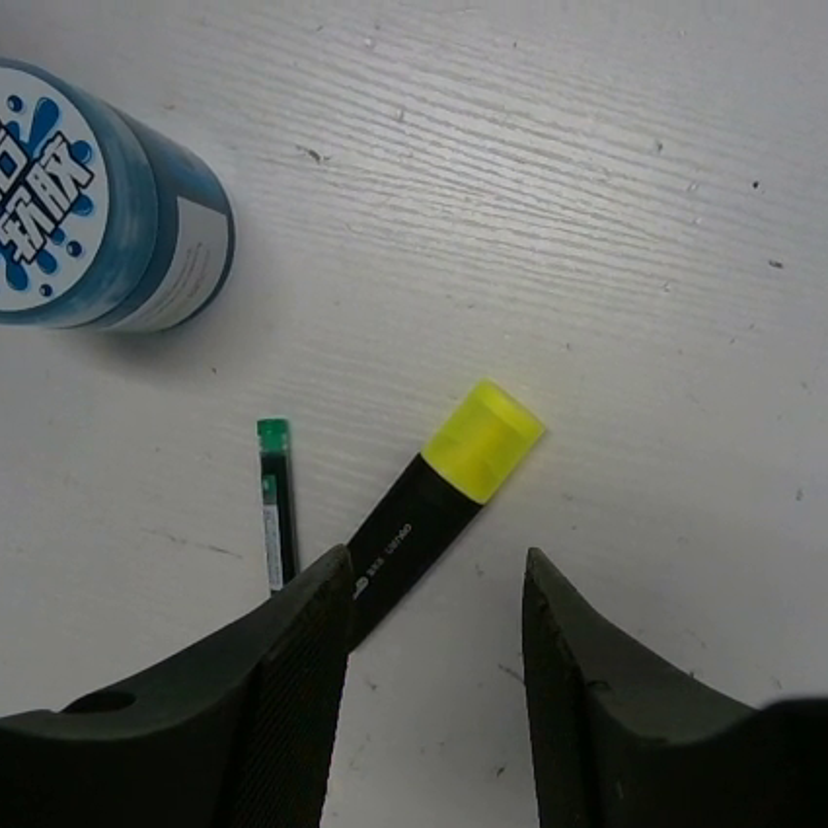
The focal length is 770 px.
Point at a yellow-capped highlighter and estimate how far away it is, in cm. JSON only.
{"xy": [464, 462], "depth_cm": 24.1}
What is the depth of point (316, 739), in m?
0.113
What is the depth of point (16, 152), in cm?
18.5
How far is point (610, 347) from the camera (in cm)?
24.5
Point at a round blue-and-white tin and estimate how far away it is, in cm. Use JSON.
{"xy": [41, 209], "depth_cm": 18.7}
